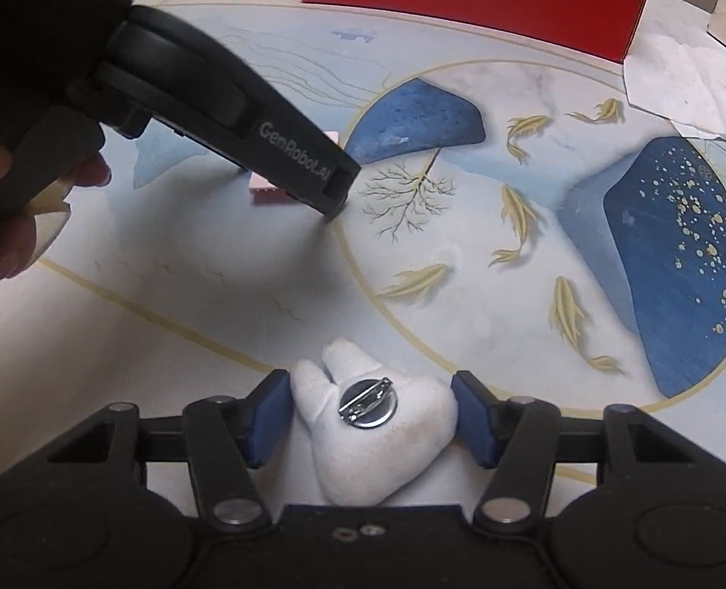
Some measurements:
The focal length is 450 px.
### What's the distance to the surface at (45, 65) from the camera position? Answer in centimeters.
Approx. 7.0 centimeters.

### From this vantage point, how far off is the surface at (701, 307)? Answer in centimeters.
Approx. 18.1 centimeters.

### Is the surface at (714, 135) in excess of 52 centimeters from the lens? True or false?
False.

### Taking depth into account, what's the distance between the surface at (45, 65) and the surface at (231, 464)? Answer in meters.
Approx. 0.088 meters.

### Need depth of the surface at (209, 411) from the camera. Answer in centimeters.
Approx. 9.3 centimeters.

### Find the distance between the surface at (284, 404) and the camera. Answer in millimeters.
Approx. 136 millimeters.

